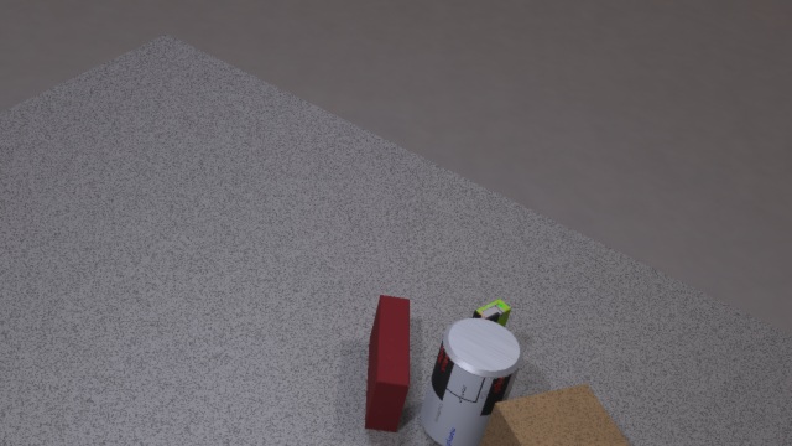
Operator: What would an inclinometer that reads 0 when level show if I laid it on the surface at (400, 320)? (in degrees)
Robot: roughly 0 degrees
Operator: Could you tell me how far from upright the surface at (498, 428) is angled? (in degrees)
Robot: roughly 0 degrees
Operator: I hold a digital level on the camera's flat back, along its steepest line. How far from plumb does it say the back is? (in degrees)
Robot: roughly 37 degrees
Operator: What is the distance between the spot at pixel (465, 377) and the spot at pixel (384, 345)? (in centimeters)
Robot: roughly 9.6 cm
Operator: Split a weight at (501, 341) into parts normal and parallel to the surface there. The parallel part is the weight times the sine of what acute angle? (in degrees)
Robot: roughly 0 degrees
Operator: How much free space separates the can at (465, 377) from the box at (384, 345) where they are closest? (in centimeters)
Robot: roughly 2.3 cm
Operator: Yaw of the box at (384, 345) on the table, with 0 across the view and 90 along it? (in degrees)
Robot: roughly 89 degrees
